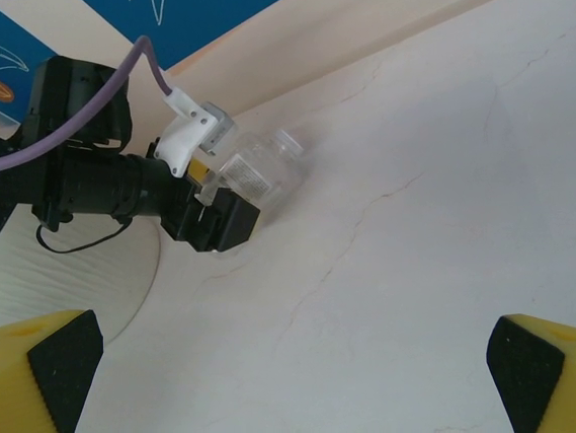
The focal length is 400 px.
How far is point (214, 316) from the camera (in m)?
0.470
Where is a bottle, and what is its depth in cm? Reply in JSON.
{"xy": [262, 171], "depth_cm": 46.5}
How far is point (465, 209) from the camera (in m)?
0.351
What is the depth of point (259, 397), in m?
0.380
